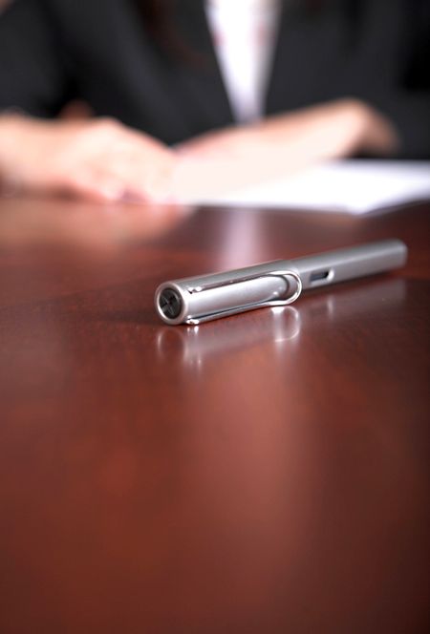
Query: From the camera, how far is the pen clip located at (247, 306)? [cm] Round it. Number only.
Result: 38
Query: Teleop here, how wide is the pen clip located at (247, 306) so I can set the jaws? [cm] Round it. Number only.
Result: 1
Query: Does the silver pen located at (271, 282) surpass 3 centimetres in width?
Result: no
Query: Estimate how far the pen clip located at (247, 306) lies from the silver pen located at (271, 282) in the physical scene. [cm] Round it. Number only.
Result: 1
